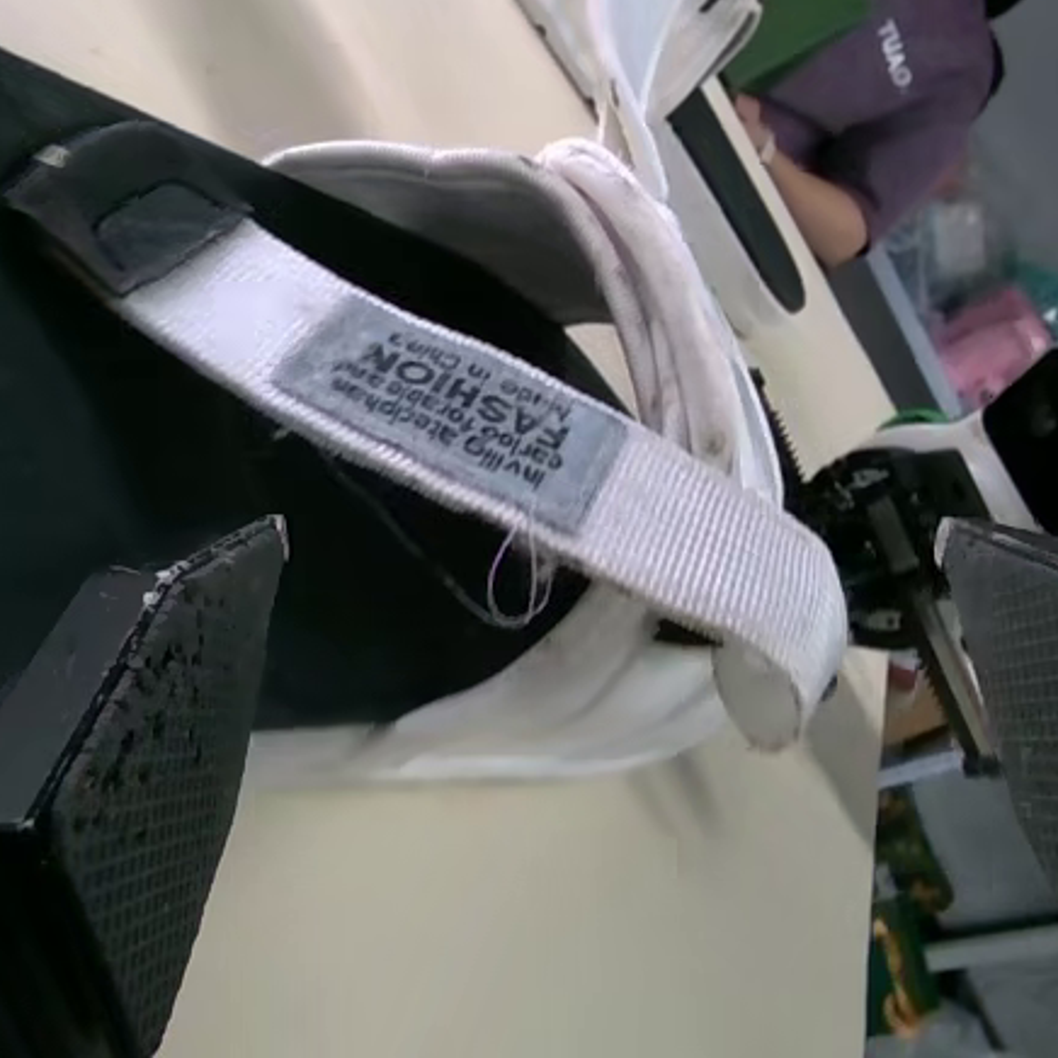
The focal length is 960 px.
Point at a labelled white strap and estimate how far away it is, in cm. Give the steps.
Location: (421, 404)
Endpoints: (189, 259), (841, 653)
Size in the image = sqrt((841 - 189)^2 + (653 - 259)^2) = 762 px
Real size ≈ 9.5 cm
Distance from the camera = focal length * real size / size in the image = 960 * 9.5 / 762 = 12.0 cm
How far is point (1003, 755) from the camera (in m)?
0.09
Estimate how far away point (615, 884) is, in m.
0.20
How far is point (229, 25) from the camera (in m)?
0.20
